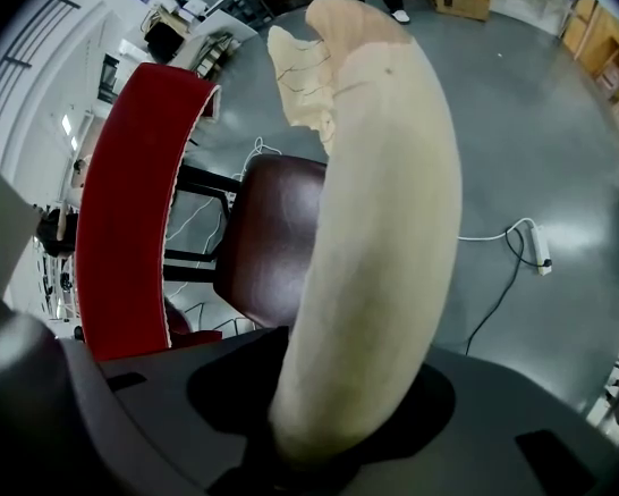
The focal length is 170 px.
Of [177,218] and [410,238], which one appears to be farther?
[177,218]

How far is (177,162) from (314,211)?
0.360 m

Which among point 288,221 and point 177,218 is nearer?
point 288,221

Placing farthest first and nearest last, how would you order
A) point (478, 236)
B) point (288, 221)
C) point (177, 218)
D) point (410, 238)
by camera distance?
point (177, 218), point (478, 236), point (288, 221), point (410, 238)

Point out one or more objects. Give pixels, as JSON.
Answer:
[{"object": "power strip", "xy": [536, 250]}, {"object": "backrest", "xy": [136, 215]}]

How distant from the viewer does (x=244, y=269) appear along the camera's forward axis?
0.403 m

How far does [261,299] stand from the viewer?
0.373m

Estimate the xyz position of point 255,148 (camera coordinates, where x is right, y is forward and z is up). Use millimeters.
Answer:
(-361, 1018, 654)

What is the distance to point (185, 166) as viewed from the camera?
46.4 centimetres

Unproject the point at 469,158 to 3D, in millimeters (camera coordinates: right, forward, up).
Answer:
(677, 505, 386)

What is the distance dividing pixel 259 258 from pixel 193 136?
1937 mm

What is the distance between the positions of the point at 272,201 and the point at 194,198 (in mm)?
1297

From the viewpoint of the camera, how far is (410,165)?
0.053 meters

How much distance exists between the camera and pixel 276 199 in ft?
1.240

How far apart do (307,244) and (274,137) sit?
0.947 m

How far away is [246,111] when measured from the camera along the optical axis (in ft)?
3.701

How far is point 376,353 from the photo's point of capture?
0.053 m

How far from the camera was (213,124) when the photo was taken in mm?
1308
